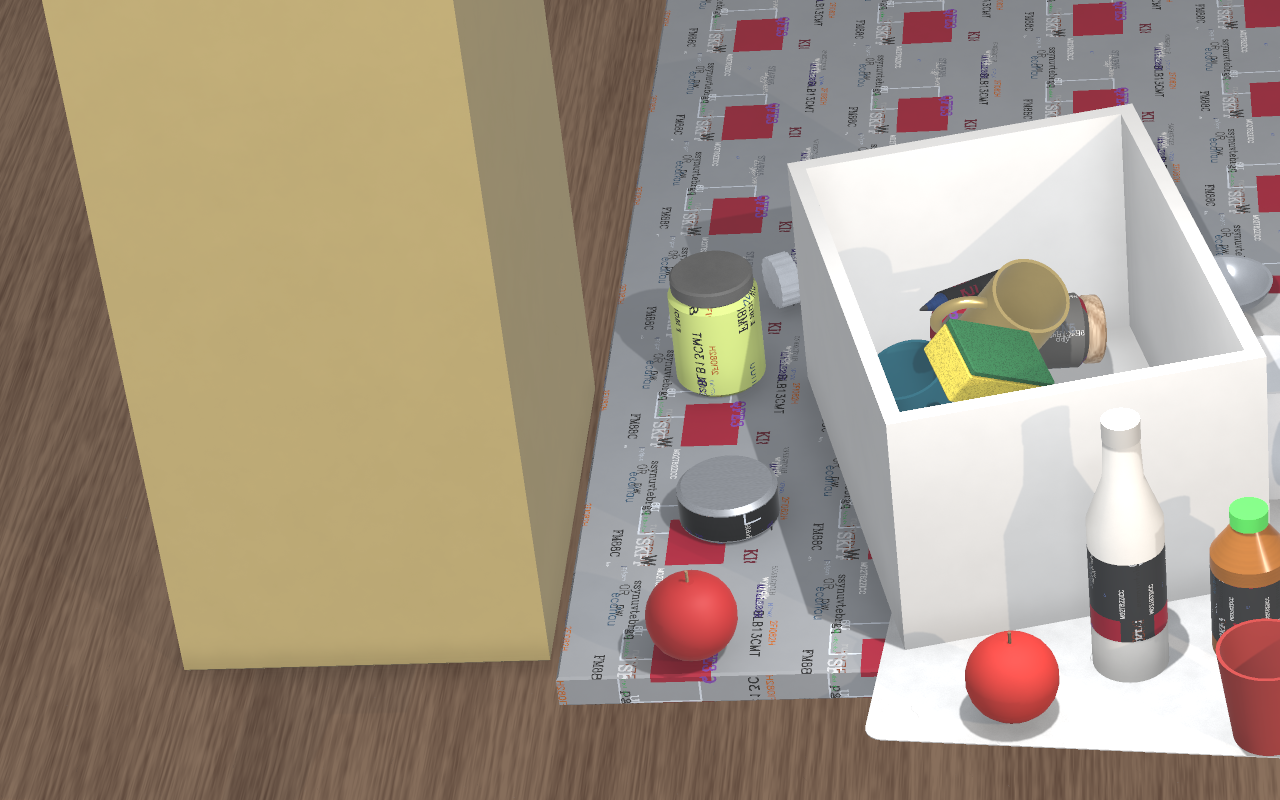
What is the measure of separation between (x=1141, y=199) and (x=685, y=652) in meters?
0.57

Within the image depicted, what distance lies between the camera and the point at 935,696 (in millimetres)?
3190

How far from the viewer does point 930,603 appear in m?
3.22

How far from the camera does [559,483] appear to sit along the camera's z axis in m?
4.72

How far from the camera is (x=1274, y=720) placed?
306.4 centimetres

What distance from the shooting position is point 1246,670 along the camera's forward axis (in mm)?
3110

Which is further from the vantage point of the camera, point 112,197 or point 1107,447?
point 112,197

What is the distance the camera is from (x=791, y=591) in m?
3.32

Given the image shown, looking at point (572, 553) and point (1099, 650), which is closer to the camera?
point (1099, 650)

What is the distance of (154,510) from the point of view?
14.859ft

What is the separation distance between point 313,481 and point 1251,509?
159.2 centimetres

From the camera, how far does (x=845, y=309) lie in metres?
3.25

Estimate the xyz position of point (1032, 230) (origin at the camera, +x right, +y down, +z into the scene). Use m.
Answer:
(0.338, -0.146, 3.507)

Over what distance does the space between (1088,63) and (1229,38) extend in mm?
142

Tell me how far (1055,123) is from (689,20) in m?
0.74

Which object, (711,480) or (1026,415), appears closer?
(1026,415)

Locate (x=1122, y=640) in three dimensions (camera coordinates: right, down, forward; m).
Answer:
(0.374, 0.186, 3.157)

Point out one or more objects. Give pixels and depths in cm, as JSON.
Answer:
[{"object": "can", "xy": [728, 499], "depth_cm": 337.5}, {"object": "bottle", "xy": [1244, 568], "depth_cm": 312.7}]
